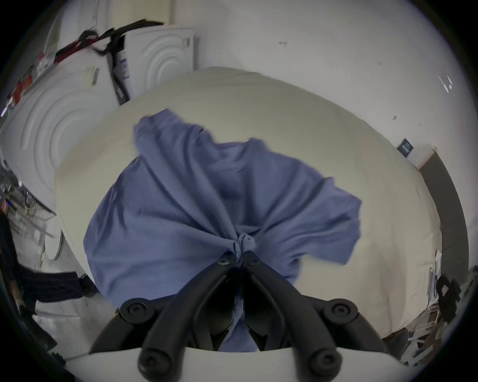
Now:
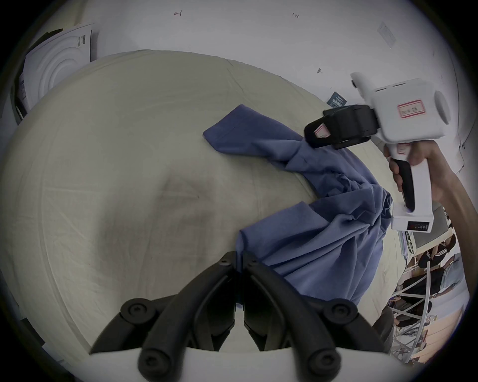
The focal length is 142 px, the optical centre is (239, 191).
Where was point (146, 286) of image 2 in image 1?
[329, 261]
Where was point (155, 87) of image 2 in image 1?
[298, 140]
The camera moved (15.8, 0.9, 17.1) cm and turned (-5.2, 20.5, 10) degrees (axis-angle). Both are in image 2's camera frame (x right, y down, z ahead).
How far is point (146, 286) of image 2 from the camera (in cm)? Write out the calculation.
Same point in image 1: (329, 261)
Lens distortion: too large to triangulate
Depth ≈ 7.2 cm
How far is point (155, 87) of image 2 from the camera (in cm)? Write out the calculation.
Same point in image 1: (298, 140)
Lens distortion: too large to triangulate
Depth ≈ 18.5 cm
